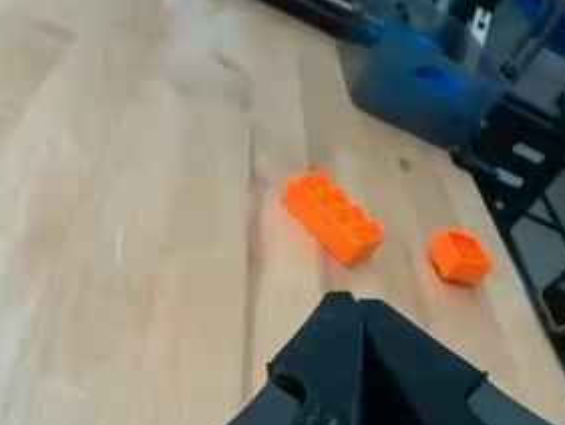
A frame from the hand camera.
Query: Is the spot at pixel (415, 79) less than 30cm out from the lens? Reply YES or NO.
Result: NO
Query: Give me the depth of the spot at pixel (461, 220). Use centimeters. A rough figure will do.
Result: 55cm
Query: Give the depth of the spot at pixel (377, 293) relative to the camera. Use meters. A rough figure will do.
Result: 0.40m
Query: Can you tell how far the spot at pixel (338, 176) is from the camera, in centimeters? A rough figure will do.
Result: 50cm
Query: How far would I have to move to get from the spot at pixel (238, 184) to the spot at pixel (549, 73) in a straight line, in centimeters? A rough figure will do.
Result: 392cm
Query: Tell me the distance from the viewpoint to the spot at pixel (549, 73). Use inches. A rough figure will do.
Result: 153in
